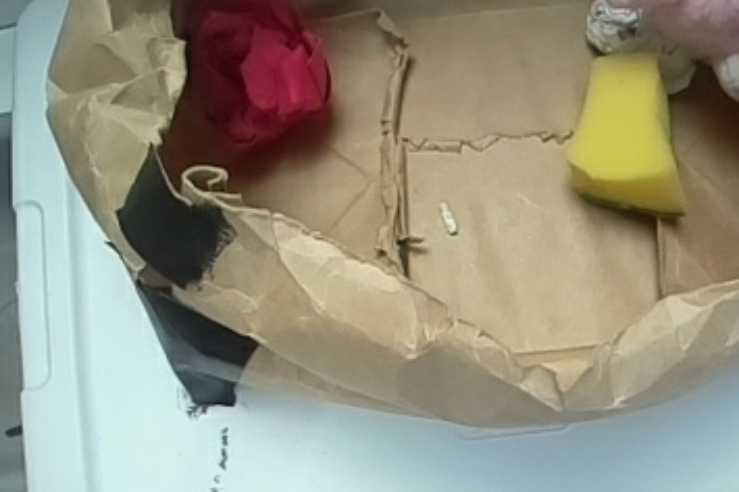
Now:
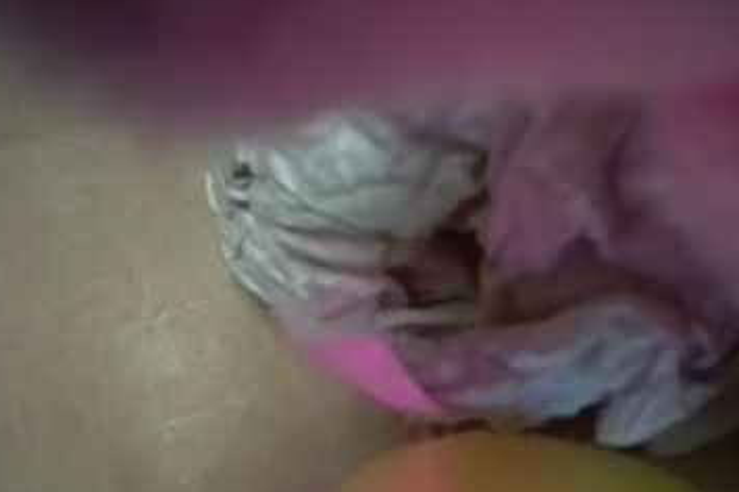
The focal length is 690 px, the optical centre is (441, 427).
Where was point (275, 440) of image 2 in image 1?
[589, 72]
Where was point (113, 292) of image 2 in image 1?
[561, 41]
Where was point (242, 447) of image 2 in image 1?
[582, 72]
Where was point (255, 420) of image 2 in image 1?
[585, 68]
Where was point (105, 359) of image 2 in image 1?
[558, 53]
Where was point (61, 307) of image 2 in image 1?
[551, 42]
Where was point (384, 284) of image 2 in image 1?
[617, 35]
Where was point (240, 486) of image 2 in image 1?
[580, 79]
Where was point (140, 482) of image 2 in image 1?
[561, 75]
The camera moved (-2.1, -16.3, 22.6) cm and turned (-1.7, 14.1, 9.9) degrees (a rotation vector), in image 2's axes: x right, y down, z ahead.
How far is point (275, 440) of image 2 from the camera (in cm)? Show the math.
Match in image 1: (589, 72)
Lens distortion: too large to triangulate
Depth by eye ≈ 6.0 cm
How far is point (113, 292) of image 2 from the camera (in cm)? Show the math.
Match in image 1: (561, 41)
Lens distortion: too large to triangulate
Depth by eye ≈ 5.8 cm
